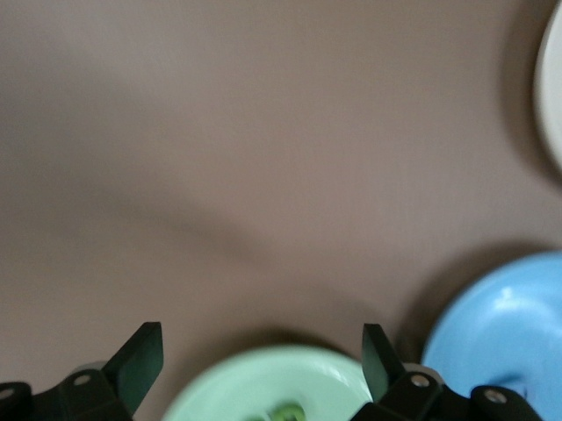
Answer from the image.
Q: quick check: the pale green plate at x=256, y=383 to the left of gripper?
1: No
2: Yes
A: 2: Yes
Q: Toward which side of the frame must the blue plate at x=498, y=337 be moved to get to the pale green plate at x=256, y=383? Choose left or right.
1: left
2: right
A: 1: left
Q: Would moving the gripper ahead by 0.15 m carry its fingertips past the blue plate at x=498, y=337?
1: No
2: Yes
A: 2: Yes
